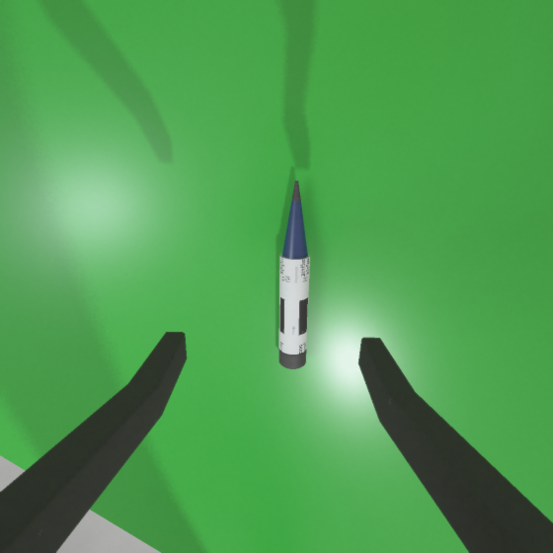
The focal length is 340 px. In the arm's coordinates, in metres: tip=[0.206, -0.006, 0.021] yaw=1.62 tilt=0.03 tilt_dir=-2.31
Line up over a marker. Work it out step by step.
Marker: pixel (293, 288)
Spot straight below the gripper: (278, 270)
Error right in the image ≈ 0.010 m
Error up in the image ≈ -0.004 m
Image right, in the arm's axes = (cos(yaw), sin(yaw)) = (cos(1.62), sin(1.62)) = (-0.049, 0.999)
Image up, in the arm's axes = (-sin(yaw), cos(yaw)) = (-0.999, -0.049)
Move = error right × image right + error up × image up = 0.010 × (-0.049, 0.999) + (-0.004) × (-0.999, -0.049) = (0.004, 0.010) m
Goal = tip + move = (0.206, -0.006) + (0.004, 0.010) = (0.210, 0.004) m
Distance to move = √(0.004² + 0.010²) = 0.011 m
Already lined up (within 0.02 m)? 0.011 < 0.02, so yes
